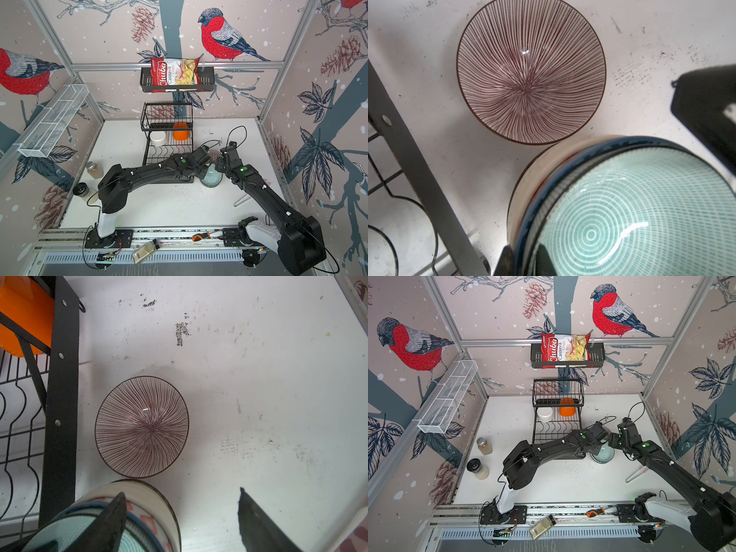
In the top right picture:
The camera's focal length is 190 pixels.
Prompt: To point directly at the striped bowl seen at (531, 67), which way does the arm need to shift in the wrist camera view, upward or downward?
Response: That's a move up.

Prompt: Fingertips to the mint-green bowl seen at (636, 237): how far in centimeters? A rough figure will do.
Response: About 8 cm straight-line.

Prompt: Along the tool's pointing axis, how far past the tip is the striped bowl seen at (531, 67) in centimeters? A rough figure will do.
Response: Close to 14 cm.

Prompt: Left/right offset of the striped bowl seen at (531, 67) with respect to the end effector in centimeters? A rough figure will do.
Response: Roughly 1 cm right for the striped bowl seen at (531, 67).

